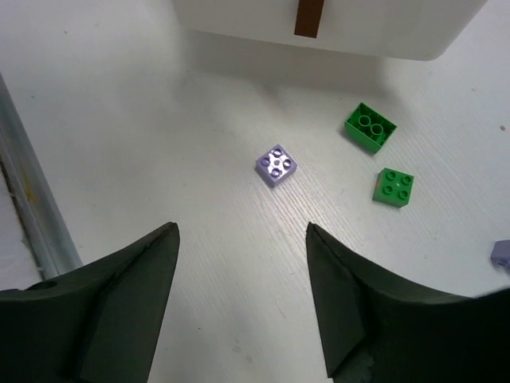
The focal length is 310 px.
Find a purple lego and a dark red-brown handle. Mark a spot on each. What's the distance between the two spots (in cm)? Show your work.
Purple lego: at (276, 165), depth: about 32.9 cm
Dark red-brown handle: at (308, 16), depth: about 25.3 cm
Offset in the image plane: about 11.6 cm
Depth offset = 32.9 - 25.3 = 7.6 cm
Total distance = sqrt(offset in the image plane^2 + depth offset^2) = sqrt(11.6^2 + 7.6^2) = 13.9 cm
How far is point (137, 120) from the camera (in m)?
0.367
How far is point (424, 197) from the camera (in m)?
0.337
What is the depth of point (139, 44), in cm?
39.5
